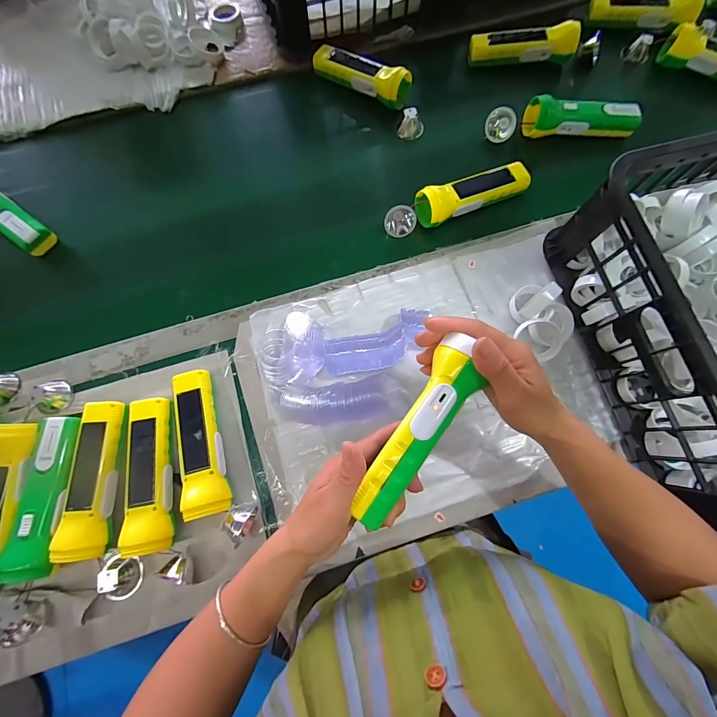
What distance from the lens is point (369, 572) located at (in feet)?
1.196

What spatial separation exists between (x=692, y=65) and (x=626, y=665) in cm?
84.0

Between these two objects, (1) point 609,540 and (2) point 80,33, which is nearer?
(1) point 609,540

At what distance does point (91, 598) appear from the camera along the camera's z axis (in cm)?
35.4

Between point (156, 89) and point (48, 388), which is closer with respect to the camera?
point (48, 388)

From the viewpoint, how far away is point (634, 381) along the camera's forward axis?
42.4cm

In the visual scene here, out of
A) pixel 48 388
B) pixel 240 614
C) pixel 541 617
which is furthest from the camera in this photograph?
pixel 48 388

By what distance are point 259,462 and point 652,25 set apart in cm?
95.3

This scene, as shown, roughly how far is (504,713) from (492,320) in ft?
1.209

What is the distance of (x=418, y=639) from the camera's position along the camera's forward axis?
224 millimetres

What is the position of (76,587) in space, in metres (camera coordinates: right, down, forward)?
(-0.306, 0.248, 0.362)

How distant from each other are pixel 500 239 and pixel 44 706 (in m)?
1.652

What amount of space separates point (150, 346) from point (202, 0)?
691 millimetres

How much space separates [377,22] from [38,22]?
2.035 feet

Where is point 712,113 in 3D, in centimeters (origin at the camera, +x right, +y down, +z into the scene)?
(61.9, -42.8, 58.5)

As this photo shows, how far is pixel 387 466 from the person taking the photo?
10.19 inches

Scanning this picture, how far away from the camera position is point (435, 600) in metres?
0.245

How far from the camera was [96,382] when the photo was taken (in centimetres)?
43.2

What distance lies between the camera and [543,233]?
47.2 cm

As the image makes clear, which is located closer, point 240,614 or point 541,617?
point 541,617

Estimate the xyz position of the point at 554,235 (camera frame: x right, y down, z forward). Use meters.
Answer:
(0.270, -0.169, 0.460)

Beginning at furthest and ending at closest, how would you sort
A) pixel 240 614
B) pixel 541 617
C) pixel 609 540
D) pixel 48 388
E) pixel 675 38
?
1. pixel 675 38
2. pixel 48 388
3. pixel 609 540
4. pixel 240 614
5. pixel 541 617

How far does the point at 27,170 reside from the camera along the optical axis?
0.538 meters
